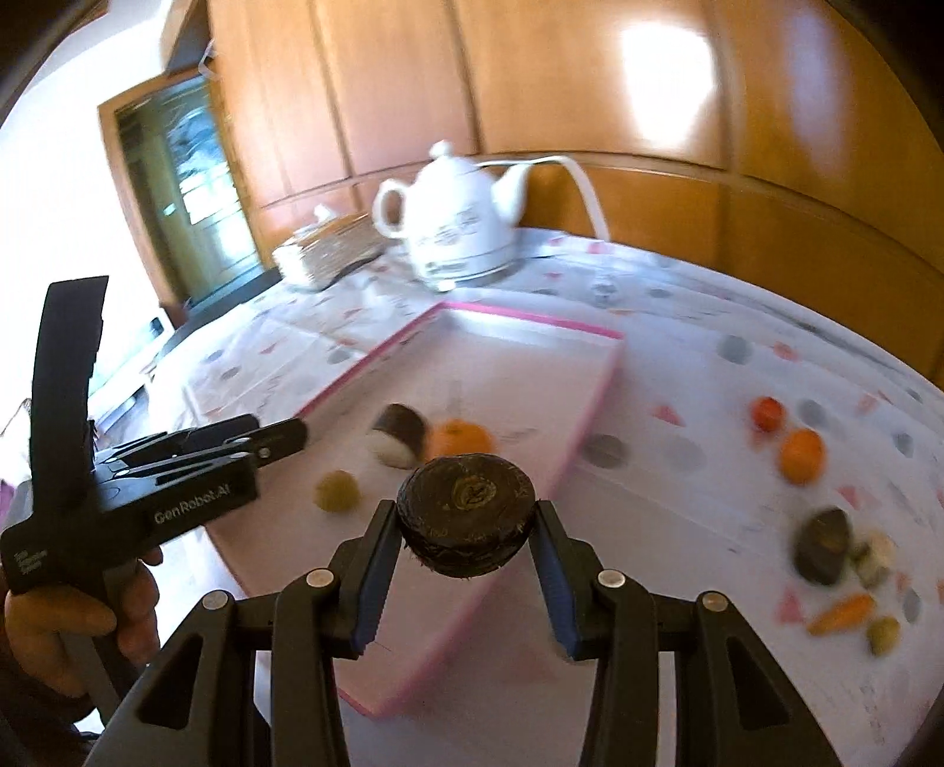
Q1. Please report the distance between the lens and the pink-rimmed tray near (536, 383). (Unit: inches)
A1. 10.9 in, roughly.

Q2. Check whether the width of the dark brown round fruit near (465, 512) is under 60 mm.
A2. yes

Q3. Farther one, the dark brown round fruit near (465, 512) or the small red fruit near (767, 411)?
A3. The small red fruit is the more distant one.

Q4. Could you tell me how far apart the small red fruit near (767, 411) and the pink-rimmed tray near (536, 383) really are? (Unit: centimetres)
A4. Roughly 18.8 cm.

